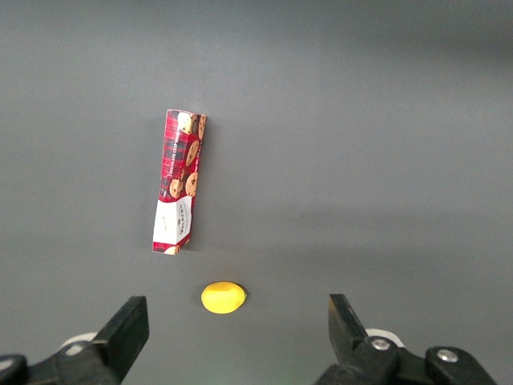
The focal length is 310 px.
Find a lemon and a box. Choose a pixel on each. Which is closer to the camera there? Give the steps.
Lemon: at (221, 297), depth: about 56.7 cm
Box: at (184, 130), depth: about 46.6 cm
Depths: 46.6 < 56.7
Closer to the camera: box
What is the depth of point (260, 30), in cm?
50.9
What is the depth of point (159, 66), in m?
0.519
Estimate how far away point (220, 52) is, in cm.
51.6
